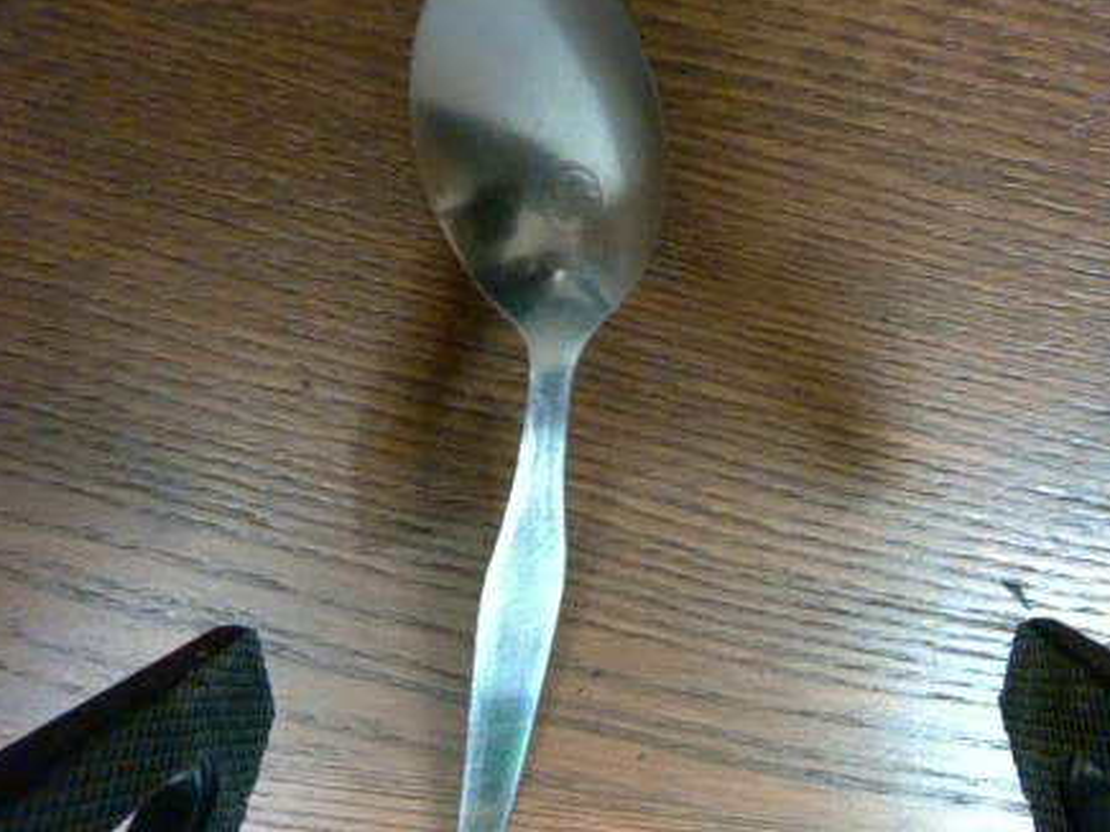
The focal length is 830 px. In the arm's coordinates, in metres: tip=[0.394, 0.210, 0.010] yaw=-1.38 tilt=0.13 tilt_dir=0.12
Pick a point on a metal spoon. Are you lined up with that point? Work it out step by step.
Metal spoon: pixel (534, 95)
Going straight down, the gripper lands at: (634, 575)
Error right in the picture ≈ -0.011 m
Error up in the picture ≈ 0.063 m
Picture right, in the arm's axes = (cos(yaw), sin(yaw)) = (cos(-1.38), sin(-1.38)) = (0.190, -0.982)
Picture up, in the arm's axes = (-sin(yaw), cos(yaw)) = (0.982, 0.190)
Move = error right × picture right + error up × picture up = -0.011 × (0.190, -0.982) + 0.063 × (0.982, 0.190) = (0.060, 0.023) m
New position = tip + move = (0.394, 0.210) + (0.060, 0.023) = (0.454, 0.233) m
Distance to move = √(0.060² + 0.023²) = 0.064 m
Lined up (within 0.02 m)? 0.064 ≥ 0.02, so no
